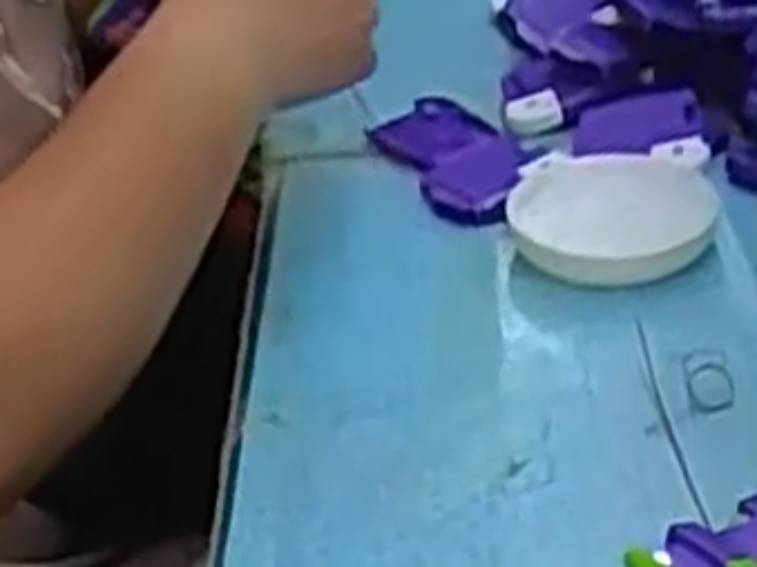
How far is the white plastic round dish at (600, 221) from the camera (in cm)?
72.0
